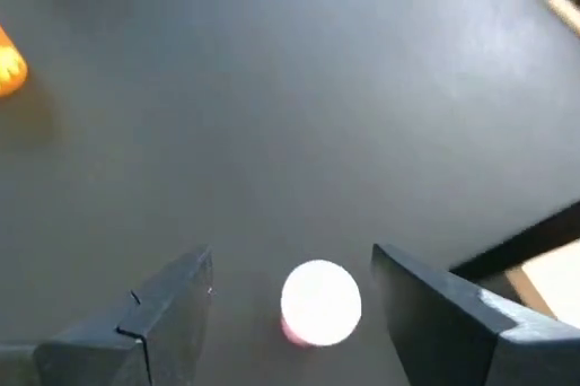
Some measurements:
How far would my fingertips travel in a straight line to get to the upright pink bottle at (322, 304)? It's 2.3 centimeters.
